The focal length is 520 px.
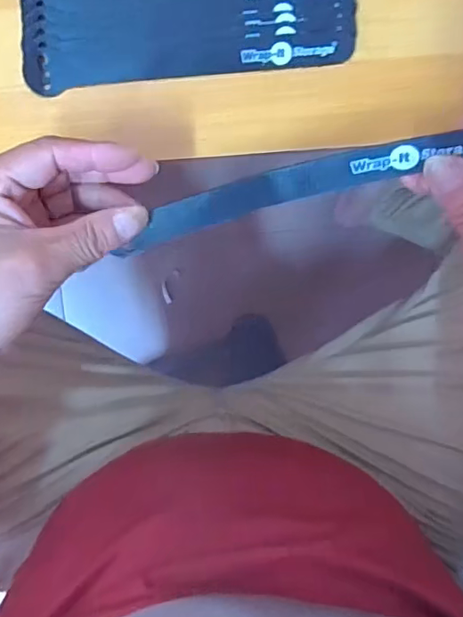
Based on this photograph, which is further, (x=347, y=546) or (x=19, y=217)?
(x=347, y=546)

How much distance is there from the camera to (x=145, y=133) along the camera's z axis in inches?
12.42

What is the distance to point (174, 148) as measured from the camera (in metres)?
0.319

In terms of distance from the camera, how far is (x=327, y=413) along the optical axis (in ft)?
1.448

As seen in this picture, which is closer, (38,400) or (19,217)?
(19,217)

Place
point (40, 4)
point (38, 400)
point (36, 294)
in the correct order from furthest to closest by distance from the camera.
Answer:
point (38, 400)
point (40, 4)
point (36, 294)

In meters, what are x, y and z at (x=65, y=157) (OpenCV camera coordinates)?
(-0.082, -0.075, 0.242)

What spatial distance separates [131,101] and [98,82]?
0.025 m

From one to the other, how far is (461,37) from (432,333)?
218 millimetres

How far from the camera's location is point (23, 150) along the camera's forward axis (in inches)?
9.40

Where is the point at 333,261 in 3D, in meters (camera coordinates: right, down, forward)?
(0.174, -0.090, 0.924)

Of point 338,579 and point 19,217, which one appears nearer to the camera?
point 19,217

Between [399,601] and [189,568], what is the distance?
0.115 m

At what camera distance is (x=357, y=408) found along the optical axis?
0.436m

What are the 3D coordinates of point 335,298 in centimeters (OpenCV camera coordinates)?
(18.1, -2.5, 95.3)

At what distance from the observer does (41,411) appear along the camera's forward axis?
40.4 centimetres

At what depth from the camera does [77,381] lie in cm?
42.0

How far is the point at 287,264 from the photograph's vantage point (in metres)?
0.952

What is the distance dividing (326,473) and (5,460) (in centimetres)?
23.7

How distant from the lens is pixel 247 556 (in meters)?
0.296

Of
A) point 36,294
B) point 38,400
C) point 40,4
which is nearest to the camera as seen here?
point 36,294

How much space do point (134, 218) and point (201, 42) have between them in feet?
0.426

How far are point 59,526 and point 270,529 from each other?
5.83 inches
